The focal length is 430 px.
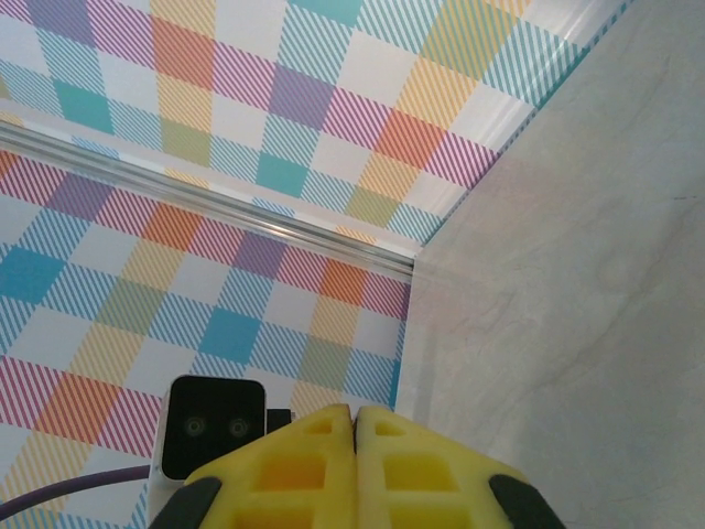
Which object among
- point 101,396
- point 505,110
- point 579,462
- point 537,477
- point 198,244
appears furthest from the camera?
point 198,244

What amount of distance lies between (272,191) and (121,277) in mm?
309

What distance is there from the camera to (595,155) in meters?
0.41

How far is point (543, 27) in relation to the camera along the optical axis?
49.2cm

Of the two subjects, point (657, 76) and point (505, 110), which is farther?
point (505, 110)

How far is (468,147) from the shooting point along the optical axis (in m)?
0.65

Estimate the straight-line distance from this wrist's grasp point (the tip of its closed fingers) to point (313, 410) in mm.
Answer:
682

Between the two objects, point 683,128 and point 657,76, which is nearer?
point 683,128

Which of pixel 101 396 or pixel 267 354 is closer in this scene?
pixel 101 396

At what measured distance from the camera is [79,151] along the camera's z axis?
2.731 feet

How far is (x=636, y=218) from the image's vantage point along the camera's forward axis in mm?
332

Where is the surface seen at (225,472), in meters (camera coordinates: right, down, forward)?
(-0.018, 0.031, 0.065)

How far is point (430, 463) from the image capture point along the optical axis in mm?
70

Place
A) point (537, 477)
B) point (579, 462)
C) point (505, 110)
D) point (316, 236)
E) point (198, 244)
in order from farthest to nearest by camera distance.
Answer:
point (316, 236) → point (198, 244) → point (505, 110) → point (537, 477) → point (579, 462)

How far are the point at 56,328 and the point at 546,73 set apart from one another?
0.80 m

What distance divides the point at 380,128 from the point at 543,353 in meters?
0.42

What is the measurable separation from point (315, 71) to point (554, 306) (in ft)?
1.44

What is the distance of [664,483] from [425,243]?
2.104ft

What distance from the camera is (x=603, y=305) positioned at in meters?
0.34

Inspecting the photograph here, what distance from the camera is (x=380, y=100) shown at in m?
0.62

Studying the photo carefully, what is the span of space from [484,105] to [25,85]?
75.2 centimetres

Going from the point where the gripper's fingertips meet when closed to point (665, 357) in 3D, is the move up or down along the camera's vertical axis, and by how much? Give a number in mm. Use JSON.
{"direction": "down", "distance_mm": 23}

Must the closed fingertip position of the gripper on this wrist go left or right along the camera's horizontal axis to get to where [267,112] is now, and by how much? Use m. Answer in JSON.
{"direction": "left", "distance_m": 0.127}

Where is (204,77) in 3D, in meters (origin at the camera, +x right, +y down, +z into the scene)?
(-0.214, -0.282, 0.645)

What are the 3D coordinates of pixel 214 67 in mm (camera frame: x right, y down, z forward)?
(-195, -290, 629)

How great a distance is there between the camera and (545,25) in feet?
1.61

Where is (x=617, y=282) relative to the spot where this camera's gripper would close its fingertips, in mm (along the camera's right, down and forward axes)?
(206, -22, 236)
